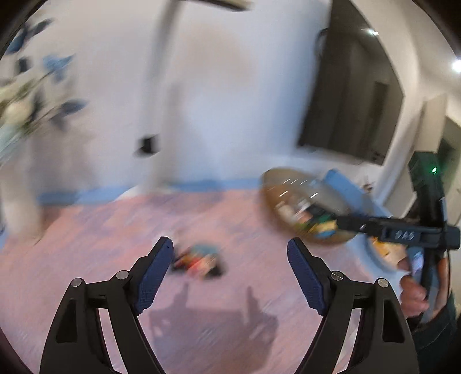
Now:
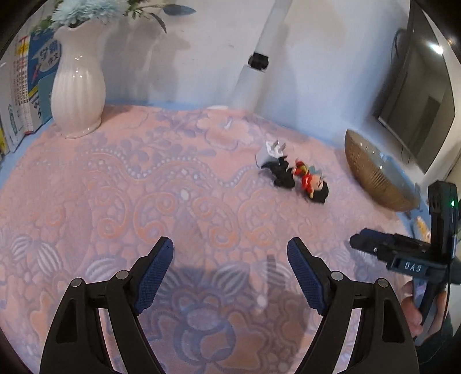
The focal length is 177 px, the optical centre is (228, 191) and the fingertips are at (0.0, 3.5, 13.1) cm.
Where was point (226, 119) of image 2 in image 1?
[131, 210]
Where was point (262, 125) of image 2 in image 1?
[165, 205]
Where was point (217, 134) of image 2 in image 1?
[122, 231]
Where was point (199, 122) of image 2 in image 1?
[108, 222]
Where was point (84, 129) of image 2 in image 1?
[32, 239]
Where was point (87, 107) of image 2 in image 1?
[29, 224]
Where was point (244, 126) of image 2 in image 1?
[145, 215]
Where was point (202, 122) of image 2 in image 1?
[111, 221]
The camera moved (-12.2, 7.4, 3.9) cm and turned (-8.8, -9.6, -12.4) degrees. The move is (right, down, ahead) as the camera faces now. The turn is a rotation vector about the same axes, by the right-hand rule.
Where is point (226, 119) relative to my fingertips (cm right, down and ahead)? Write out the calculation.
In image 1: (131, 210)
Lens distortion: too large to triangulate
Depth ≈ 27.4 cm
Right of the camera ≈ -0.2 cm
Down from the camera ≈ -11.9 cm
From the fingertips = (right, down, depth) − fingertips = (-0.2, -11.9, 27.4) − (0.0, 3.5, 13.1) = (-0.2, -15.4, 14.3) cm
Between the fingers? no
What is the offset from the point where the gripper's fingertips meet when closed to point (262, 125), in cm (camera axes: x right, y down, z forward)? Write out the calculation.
In image 1: (165, 205)
Lens distortion: too large to triangulate
Depth ≈ 29.7 cm
Right of the camera ≈ 6.1 cm
Down from the camera ≈ -11.8 cm
From the fingertips = (right, down, depth) − fingertips = (6.1, -11.8, 29.7) − (0.0, 3.5, 13.1) = (6.1, -15.3, 16.6) cm
Between the fingers? no
